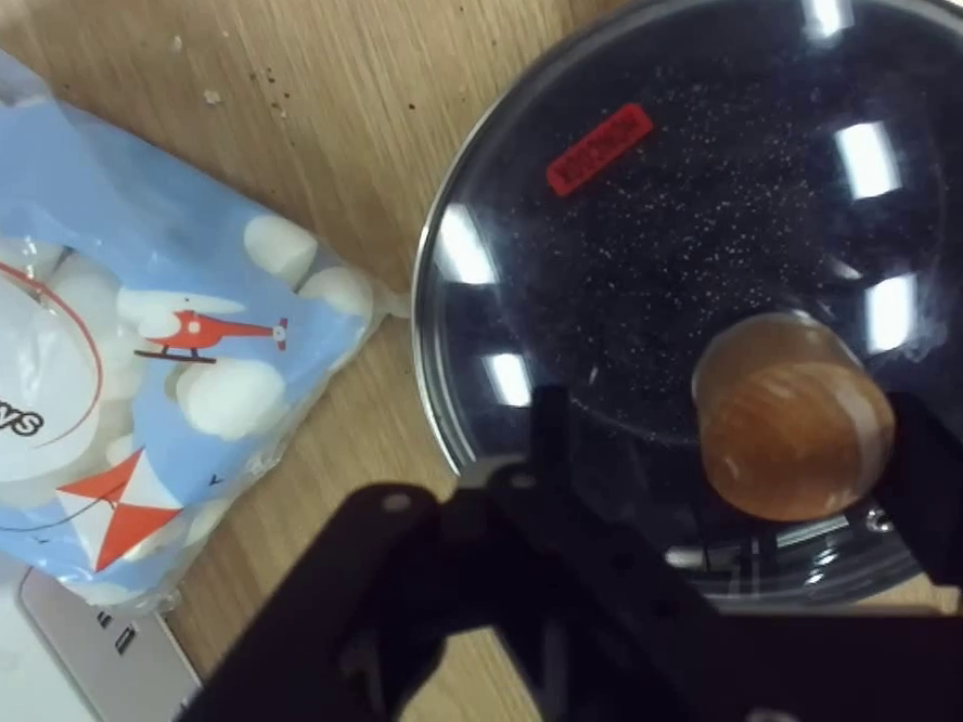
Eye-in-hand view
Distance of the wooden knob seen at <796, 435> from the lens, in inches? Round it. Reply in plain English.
About 6 inches from the camera.

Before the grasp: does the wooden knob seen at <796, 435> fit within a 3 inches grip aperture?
Yes.

